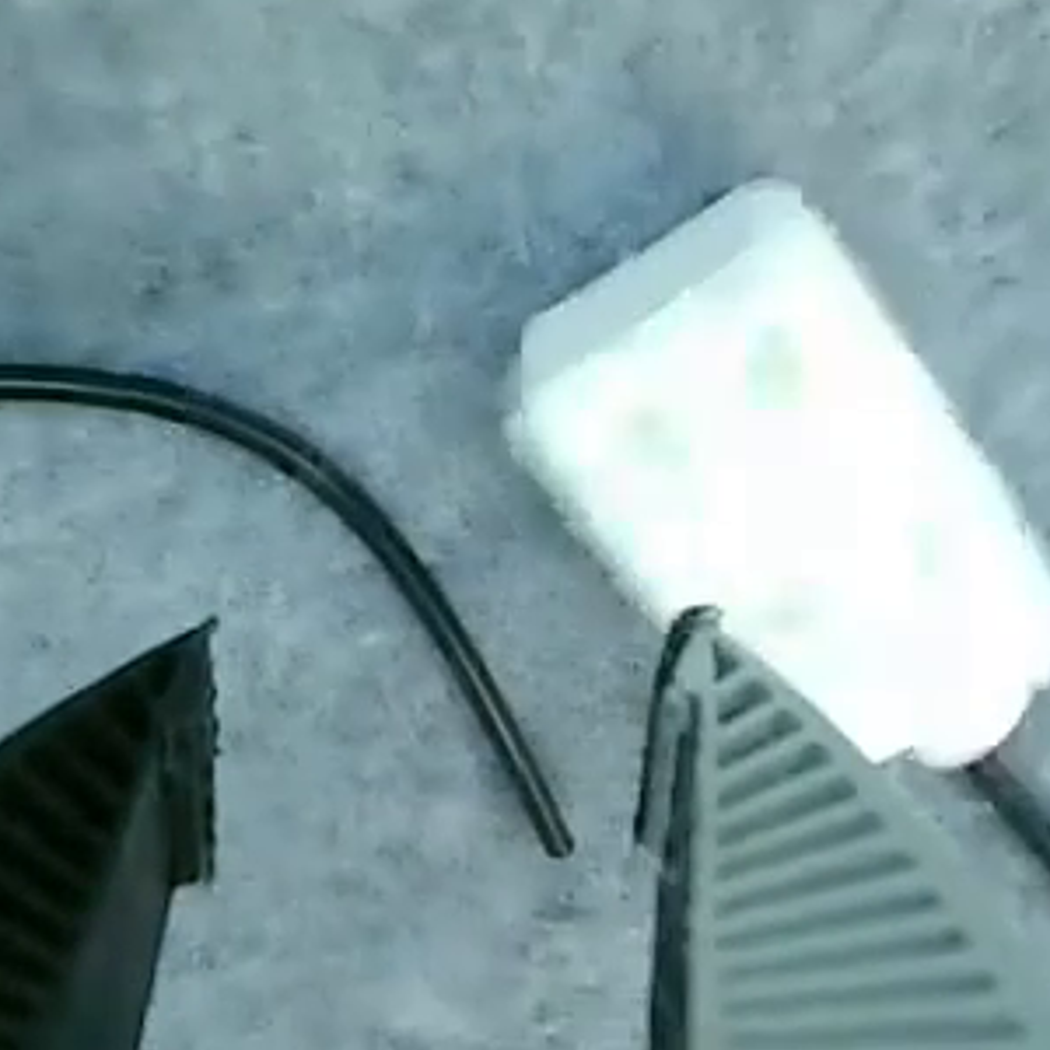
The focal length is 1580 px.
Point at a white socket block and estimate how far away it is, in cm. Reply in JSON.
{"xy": [789, 470], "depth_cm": 13.4}
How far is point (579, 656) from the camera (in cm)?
16.1
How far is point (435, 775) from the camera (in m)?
0.168
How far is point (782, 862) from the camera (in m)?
0.099
